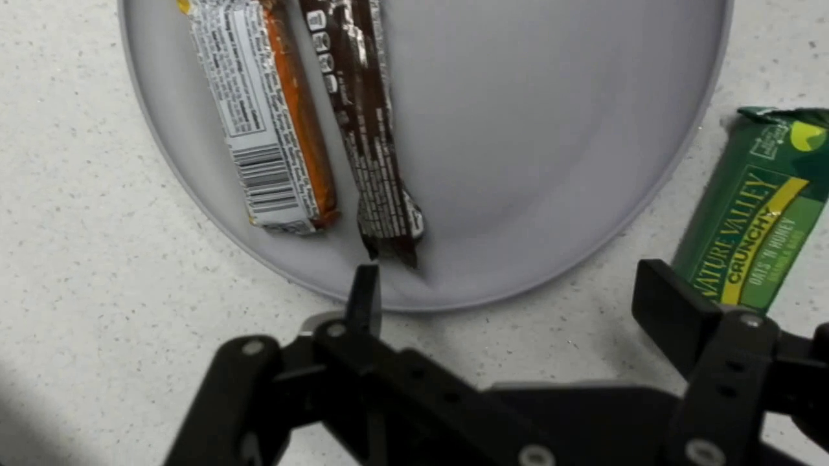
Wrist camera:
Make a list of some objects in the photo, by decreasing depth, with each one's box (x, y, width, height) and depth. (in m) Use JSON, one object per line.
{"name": "gray plate", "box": [120, 0, 612, 311], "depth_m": 0.224}
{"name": "brown snack bar", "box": [179, 0, 160, 234], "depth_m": 0.199}
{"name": "green granola bar", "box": [673, 107, 156, 207], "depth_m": 0.198}
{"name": "brown snack bar", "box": [299, 0, 124, 268], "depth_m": 0.193}

